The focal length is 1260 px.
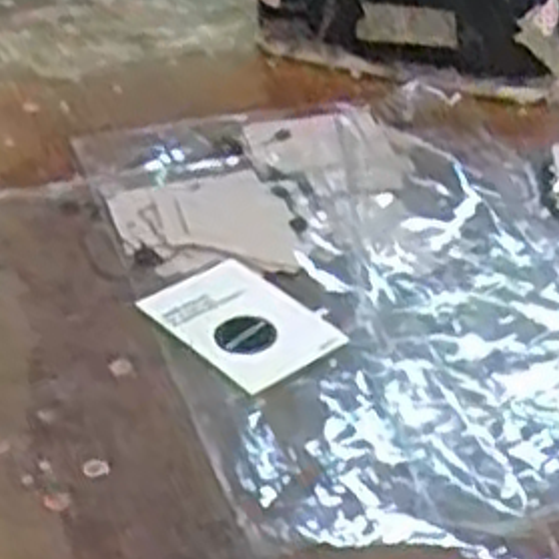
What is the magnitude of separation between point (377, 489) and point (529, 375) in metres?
0.113

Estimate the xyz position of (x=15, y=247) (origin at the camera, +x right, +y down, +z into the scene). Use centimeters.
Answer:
(-13.5, -1.5, 67.7)

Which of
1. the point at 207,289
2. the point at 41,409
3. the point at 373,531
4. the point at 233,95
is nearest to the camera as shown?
the point at 373,531

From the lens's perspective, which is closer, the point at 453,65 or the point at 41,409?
the point at 41,409

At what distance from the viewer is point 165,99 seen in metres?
0.841

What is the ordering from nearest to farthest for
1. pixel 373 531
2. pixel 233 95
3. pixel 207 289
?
1. pixel 373 531
2. pixel 207 289
3. pixel 233 95

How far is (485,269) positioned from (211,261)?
0.470ft

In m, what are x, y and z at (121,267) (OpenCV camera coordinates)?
(-0.079, -0.005, 0.659)

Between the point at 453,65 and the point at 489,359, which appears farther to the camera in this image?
the point at 453,65

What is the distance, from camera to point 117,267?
659mm

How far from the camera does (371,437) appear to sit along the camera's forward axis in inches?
21.57

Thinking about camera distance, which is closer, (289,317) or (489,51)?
(289,317)

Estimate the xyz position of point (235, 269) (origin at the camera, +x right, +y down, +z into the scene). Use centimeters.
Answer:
(-2.2, -0.5, 65.4)

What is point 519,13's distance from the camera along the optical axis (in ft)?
2.594

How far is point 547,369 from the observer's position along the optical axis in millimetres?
598

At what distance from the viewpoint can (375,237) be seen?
2.265 feet

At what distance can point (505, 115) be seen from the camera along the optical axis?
807mm

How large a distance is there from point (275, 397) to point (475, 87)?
1.028 feet

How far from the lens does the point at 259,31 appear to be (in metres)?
0.860

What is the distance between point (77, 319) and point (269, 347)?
0.318ft

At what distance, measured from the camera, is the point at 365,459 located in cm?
54.0

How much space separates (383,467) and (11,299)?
220mm

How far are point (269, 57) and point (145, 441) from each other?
37.2 cm
